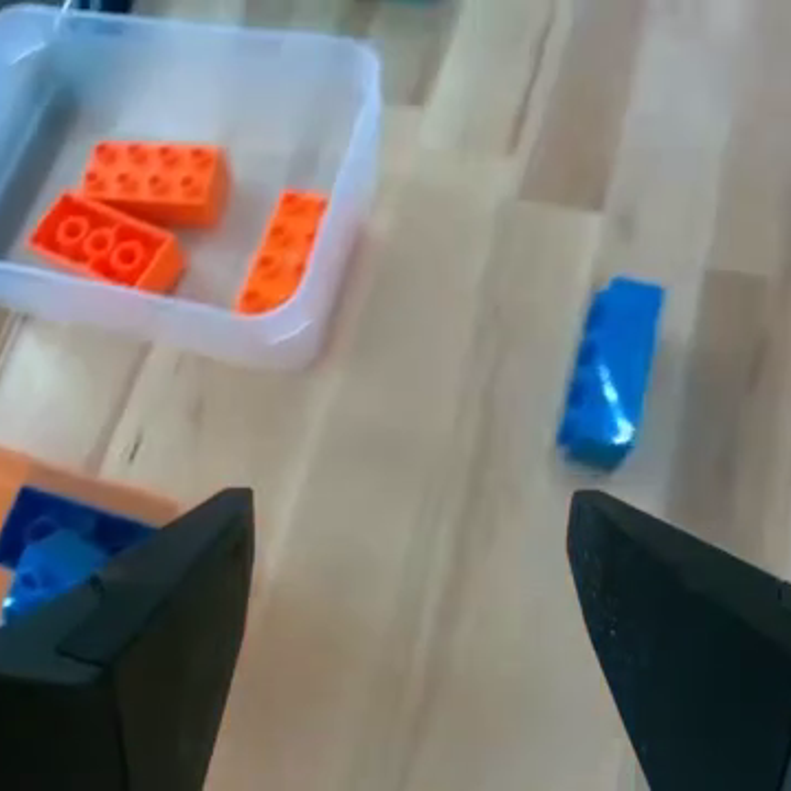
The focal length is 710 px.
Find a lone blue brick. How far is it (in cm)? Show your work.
Location: (611, 372)
Edges: (591, 468), (630, 280)
Size in pixels = √((630 - 591)² + (468 - 280)²) = 192 px
Physical size ≈ 7.1 cm
Distance = focal length × physical size / size in pixels = 710 × 7.1 / 192 = 26.3 cm
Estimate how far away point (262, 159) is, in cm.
34.6
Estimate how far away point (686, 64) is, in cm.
33.1
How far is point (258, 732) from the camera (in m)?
0.261
